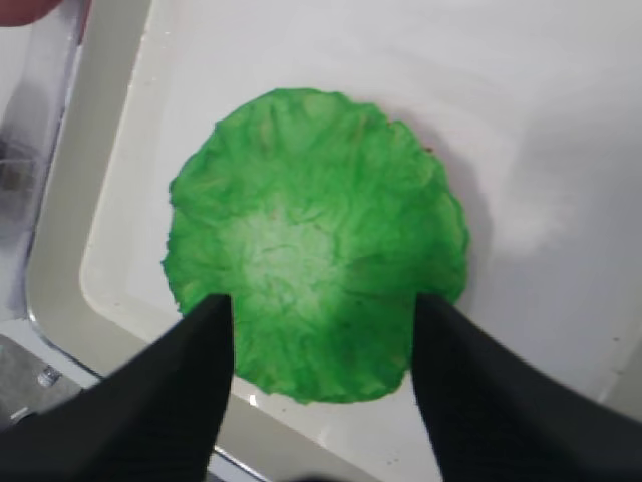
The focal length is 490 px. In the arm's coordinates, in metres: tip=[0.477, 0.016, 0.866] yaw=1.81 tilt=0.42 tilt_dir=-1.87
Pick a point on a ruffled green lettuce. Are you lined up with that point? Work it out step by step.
Ruffled green lettuce: at (317, 213)
Spot straight below the gripper: (380, 269)
Offset right in the image: about -0.025 m
Offset up in the image: about 0.019 m
Image right, in the arm's axes = (cos(yaw), sin(yaw)) = (cos(1.81), sin(1.81)) = (-0.237, 0.972)
Image up, in the arm's axes = (-sin(yaw), cos(yaw)) = (-0.972, -0.237)
Move = offset right * image right + offset up * image up = -0.025 * (-0.237, 0.972) + 0.019 * (-0.972, -0.237) = (-0.013, -0.029) m
Target = tip + move = (0.477, 0.016) + (-0.013, -0.029) = (0.464, -0.013) m
Distance to move = sqrt((-0.013)^2 + (-0.029)^2) = 0.032 m
Lined up (within 0.02 m)? 0.032 >= 0.02, so no
